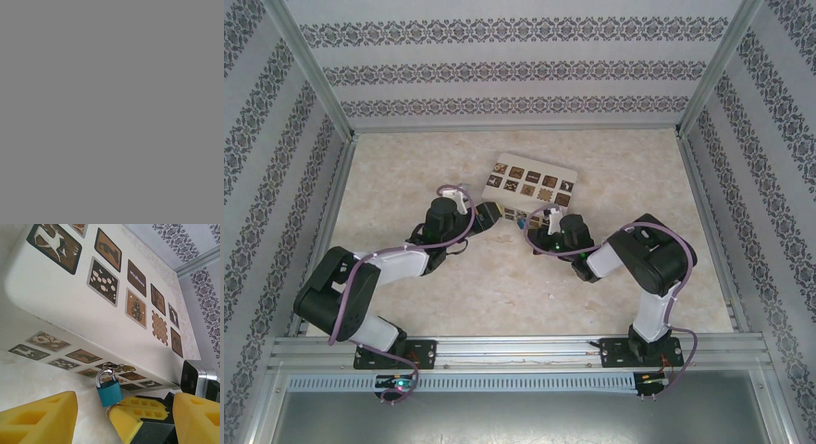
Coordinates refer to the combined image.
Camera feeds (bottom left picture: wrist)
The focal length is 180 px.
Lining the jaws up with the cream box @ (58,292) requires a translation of 2 inches to the left and 2 inches up.
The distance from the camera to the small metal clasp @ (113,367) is 7 inches.
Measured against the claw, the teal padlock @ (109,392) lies left.
